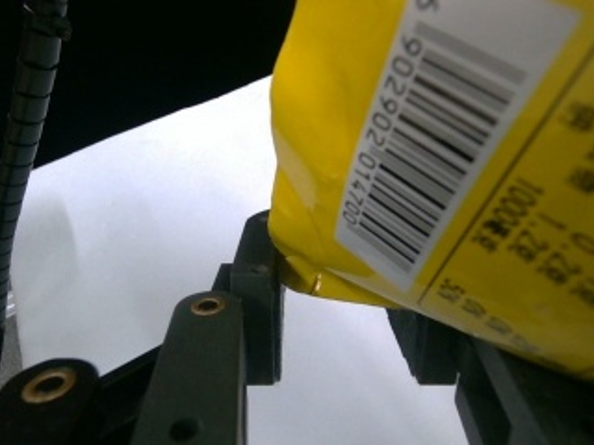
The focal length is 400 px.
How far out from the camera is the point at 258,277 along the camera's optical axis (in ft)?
0.262

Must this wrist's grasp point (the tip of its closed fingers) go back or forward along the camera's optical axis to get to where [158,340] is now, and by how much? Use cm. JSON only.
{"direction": "forward", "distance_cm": 12.0}

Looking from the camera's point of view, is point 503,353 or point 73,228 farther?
point 73,228

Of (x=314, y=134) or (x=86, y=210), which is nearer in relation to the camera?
(x=314, y=134)

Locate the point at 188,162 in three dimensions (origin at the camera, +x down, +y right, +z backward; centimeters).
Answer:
(-5.2, -9.4, -34.9)

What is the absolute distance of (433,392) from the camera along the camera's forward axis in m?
0.193

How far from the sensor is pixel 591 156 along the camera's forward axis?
4.7 centimetres

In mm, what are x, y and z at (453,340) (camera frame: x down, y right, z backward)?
(24, 32, -81)

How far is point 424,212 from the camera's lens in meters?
0.065

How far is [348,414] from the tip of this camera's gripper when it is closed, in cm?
11.7

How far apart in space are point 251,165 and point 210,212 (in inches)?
2.28

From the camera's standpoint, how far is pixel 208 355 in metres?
0.062

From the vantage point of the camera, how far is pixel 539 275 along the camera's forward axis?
0.188 ft

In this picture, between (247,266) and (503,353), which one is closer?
(503,353)

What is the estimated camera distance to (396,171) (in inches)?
2.61

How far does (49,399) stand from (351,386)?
0.165 metres

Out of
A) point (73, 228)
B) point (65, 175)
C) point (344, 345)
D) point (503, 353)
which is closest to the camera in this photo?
point (503, 353)

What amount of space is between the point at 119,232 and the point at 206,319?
0.257 meters

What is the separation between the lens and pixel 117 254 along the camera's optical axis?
0.283m

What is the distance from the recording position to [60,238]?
0.303 meters

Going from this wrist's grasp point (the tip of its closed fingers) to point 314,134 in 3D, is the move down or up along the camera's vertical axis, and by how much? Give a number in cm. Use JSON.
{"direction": "up", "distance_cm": 2.3}

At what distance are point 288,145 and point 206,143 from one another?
0.298 m

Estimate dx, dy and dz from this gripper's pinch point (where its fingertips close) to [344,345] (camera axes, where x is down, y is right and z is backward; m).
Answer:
(0.060, 0.015, -0.103)

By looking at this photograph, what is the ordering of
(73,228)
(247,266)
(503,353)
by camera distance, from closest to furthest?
1. (503,353)
2. (247,266)
3. (73,228)

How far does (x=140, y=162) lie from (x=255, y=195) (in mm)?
122

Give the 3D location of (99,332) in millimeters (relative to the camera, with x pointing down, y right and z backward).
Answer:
(66, -118, -241)
